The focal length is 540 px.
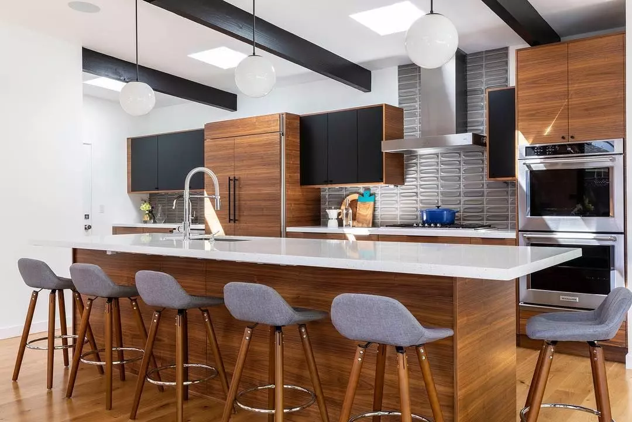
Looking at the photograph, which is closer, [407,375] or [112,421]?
[407,375]

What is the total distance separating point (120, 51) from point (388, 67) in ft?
8.66

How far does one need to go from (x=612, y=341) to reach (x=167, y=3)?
3851 millimetres

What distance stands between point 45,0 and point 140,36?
2.74 ft

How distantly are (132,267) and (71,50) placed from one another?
2619 millimetres

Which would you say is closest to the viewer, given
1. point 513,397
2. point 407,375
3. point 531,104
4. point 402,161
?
point 407,375

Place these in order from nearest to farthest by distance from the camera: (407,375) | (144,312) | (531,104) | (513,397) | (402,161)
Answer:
(407,375) < (513,397) < (144,312) < (531,104) < (402,161)

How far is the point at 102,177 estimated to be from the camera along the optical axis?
718cm

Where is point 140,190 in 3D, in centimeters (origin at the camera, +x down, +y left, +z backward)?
(-28, 237, -735)

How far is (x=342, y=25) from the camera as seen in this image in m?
4.43

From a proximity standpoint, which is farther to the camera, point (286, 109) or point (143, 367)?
point (286, 109)

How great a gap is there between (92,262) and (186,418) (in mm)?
1542

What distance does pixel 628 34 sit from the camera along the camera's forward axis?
375cm

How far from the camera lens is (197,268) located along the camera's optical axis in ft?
10.5

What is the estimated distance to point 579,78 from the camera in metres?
4.01

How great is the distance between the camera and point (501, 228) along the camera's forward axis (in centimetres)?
482

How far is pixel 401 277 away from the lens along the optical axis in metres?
2.34

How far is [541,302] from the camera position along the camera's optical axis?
416 cm

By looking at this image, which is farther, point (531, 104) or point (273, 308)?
point (531, 104)

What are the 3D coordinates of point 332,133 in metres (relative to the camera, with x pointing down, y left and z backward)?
(-0.79, -0.16, -5.55)

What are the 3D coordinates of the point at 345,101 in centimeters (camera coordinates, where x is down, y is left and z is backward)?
(-118, -32, -590)

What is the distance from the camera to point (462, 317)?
7.27ft

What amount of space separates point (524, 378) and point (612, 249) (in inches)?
46.9
